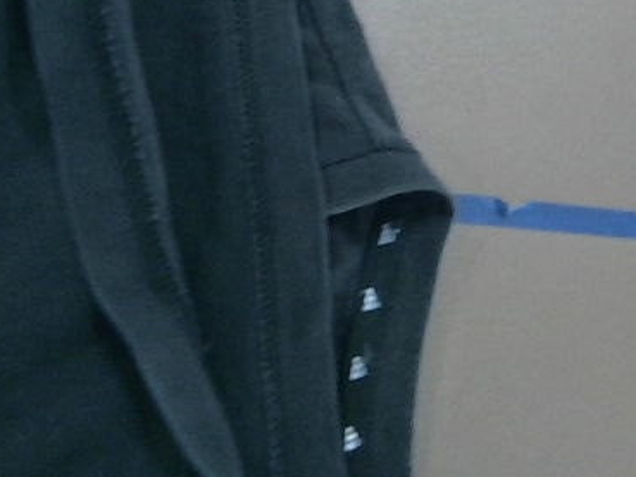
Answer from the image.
The camera depth at pixel (593,450) is 25.4 cm.
From where the picture was taken, the hems at pixel (123,200) are about 21.8 cm away.
The estimated distance from the hems at pixel (123,200) to pixel (264,291) is 4.6 cm.
The distance between the camera and pixel (378,393) comes out to 23.6 cm.
